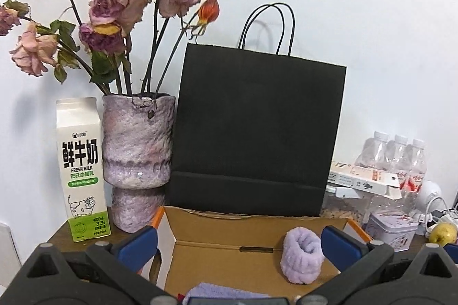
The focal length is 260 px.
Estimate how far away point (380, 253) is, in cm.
8.3
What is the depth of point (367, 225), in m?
0.49
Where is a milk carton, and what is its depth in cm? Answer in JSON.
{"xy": [77, 117], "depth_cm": 32.7}
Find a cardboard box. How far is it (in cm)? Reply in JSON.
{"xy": [234, 251], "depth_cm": 41.5}
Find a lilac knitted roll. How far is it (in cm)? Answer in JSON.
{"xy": [302, 257], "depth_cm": 33.7}
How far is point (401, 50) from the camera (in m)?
0.46
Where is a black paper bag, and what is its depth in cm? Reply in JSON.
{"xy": [257, 124], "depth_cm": 38.4}
